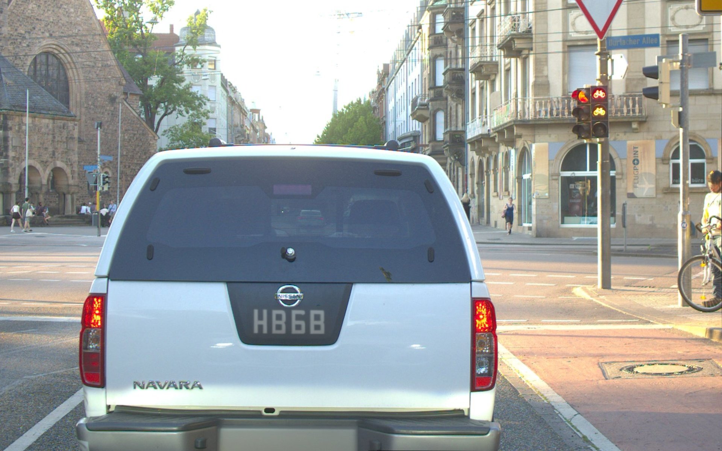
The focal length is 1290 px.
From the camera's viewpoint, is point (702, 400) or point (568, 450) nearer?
point (568, 450)

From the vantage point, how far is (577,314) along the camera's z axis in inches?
651

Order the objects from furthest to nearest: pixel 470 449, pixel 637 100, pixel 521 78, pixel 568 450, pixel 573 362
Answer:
pixel 521 78 → pixel 637 100 → pixel 573 362 → pixel 568 450 → pixel 470 449

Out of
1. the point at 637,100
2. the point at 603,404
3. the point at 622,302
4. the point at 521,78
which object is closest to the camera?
the point at 603,404

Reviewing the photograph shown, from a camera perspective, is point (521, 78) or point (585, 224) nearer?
point (585, 224)

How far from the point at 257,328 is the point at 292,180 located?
64 centimetres

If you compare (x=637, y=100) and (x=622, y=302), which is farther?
(x=637, y=100)

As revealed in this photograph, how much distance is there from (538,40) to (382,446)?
1913 inches

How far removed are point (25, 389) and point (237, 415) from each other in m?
5.14

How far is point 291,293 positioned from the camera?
16.4 ft

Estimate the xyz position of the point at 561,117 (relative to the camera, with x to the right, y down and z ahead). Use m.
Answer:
(8.05, -4.07, 51.01)

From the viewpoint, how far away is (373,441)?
524 cm

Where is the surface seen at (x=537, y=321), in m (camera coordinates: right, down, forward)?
(2.14, 1.20, 15.45)

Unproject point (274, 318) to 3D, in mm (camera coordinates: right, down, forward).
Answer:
(-339, 393, 5210)

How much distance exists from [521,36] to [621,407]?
44394 mm

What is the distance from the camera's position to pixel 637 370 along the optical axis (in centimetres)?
1113

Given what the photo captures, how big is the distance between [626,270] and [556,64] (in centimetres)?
2740

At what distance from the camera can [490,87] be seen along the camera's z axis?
70.3 metres

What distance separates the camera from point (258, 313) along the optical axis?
206 inches

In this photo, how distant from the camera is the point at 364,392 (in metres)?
5.22

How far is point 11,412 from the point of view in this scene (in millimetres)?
8881

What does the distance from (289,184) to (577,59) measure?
1860 inches

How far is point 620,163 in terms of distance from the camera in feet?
204
